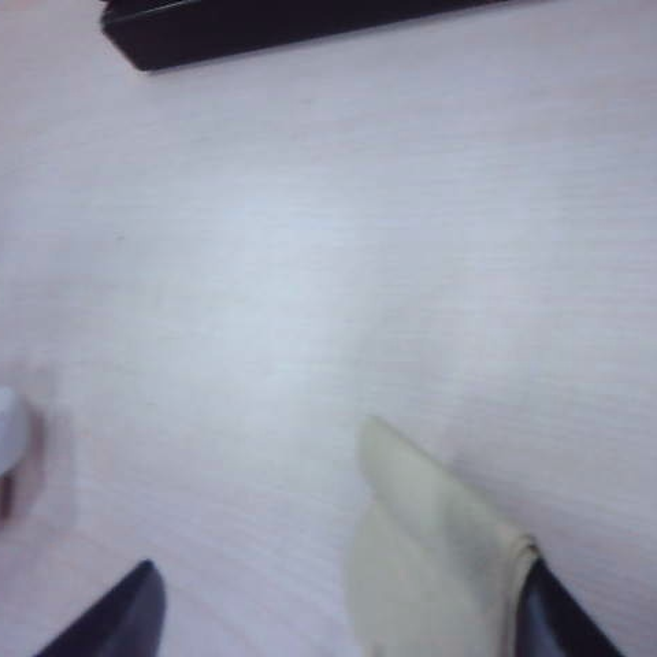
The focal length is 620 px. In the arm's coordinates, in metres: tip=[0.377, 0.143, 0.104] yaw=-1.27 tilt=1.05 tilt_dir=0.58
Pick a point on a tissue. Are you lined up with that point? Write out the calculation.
Tissue: pixel (424, 549)
Going straight down, the gripper lands at: (479, 587)
Offset right in the picture ≈ -0.016 m
Offset up in the picture ≈ 0.009 m
Picture right, in the arm's axes = (cos(yaw), sin(yaw)) = (cos(-1.27), sin(-1.27)) = (0.296, -0.955)
Picture up, in the arm's axes = (-sin(yaw), cos(yaw)) = (0.955, 0.296)
Move = offset right * picture right + offset up * picture up = -0.016 * (0.296, -0.955) + 0.009 * (0.955, 0.296) = (0.004, 0.018) m
Target = tip + move = (0.377, 0.143) + (0.004, 0.018) = (0.381, 0.161) m
Distance to move = sqrt(0.004^2 + 0.018^2) = 0.018 m
Lined up (within 0.02 m)? 0.018 < 0.02, so yes
